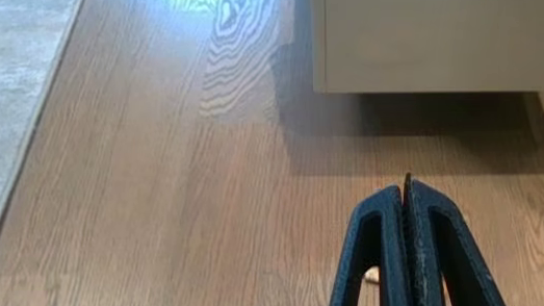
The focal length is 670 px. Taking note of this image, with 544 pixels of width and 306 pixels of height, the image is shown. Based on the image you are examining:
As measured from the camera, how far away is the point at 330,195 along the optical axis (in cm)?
104.2

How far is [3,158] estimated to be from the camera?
3.729ft

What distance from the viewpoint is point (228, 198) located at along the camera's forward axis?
3.451 feet

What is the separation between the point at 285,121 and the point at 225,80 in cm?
15.5

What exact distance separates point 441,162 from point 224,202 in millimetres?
359

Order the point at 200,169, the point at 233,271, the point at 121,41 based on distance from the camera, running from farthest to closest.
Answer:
the point at 121,41
the point at 200,169
the point at 233,271

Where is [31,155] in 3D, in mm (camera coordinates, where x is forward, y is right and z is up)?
(1144, -393, -8)

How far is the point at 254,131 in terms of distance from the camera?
1.153 m

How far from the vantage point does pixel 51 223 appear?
1.042 m

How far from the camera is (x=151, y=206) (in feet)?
3.450

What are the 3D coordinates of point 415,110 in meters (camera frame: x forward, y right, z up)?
(1.169, 0.251, 0.074)

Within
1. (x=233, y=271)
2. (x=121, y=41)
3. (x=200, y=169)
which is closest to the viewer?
(x=233, y=271)

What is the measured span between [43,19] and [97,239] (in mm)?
578

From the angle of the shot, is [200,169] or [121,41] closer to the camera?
[200,169]

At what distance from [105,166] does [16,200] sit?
0.472ft

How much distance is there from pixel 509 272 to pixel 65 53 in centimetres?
90.6

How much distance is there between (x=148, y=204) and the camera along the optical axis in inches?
41.44

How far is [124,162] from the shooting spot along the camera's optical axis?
3.676 feet

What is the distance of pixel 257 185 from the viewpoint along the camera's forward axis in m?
1.066

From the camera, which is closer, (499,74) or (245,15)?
(499,74)

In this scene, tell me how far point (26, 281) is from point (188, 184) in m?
0.276

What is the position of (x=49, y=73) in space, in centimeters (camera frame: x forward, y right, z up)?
(128.0, -40.3, 14.0)
